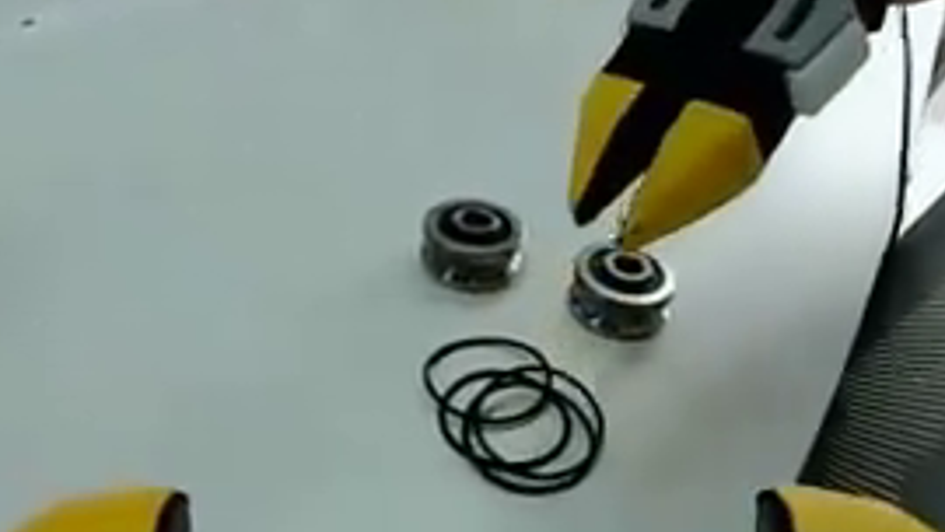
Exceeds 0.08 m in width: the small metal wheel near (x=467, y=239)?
no
